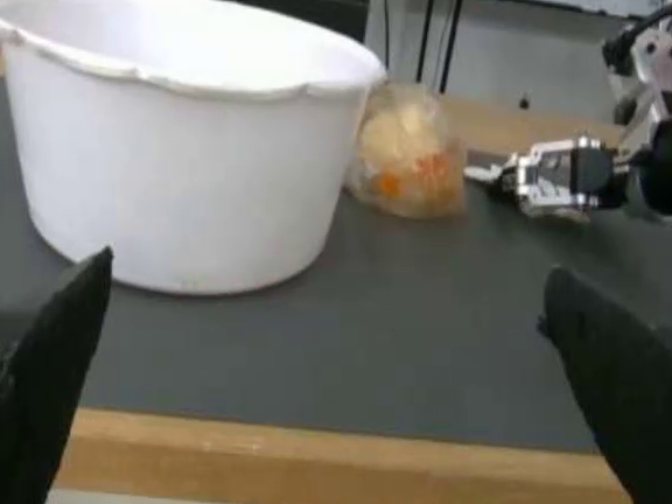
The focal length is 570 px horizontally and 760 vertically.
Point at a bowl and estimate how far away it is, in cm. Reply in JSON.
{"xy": [191, 142], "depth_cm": 25.5}
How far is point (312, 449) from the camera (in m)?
0.24
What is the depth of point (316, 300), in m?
0.32
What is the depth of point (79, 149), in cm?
26.5
